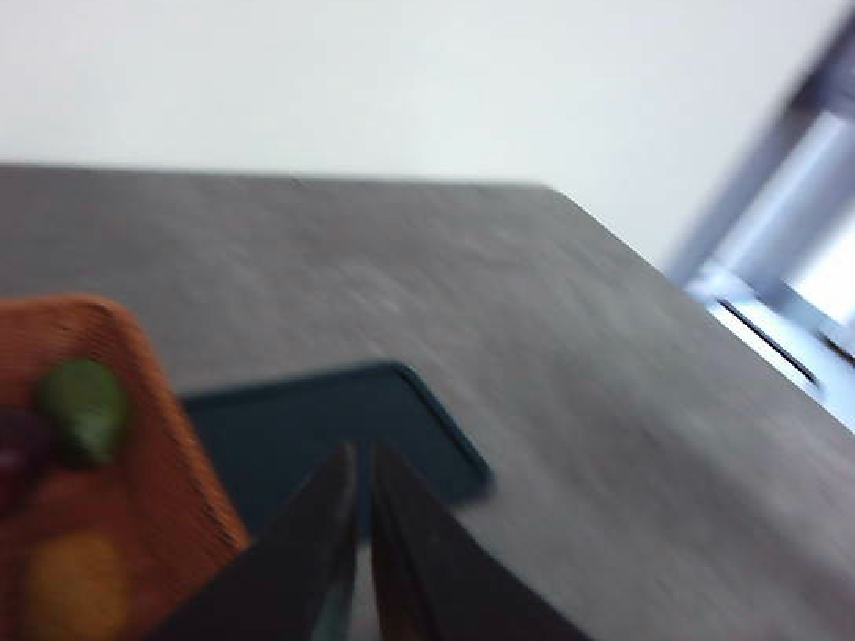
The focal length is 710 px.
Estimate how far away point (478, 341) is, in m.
0.791
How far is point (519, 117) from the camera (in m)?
1.118
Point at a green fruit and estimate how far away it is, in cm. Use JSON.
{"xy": [80, 396], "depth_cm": 45.7}
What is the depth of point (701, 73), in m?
1.296
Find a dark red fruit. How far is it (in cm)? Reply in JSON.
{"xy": [0, 448], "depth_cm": 40.4}
